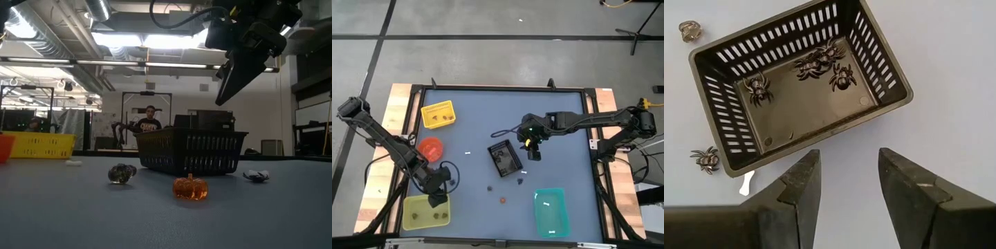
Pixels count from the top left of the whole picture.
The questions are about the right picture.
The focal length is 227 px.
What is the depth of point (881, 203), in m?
0.212
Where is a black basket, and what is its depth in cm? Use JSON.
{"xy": [801, 90], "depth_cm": 23.2}
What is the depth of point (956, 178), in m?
0.212
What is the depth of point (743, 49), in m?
0.203
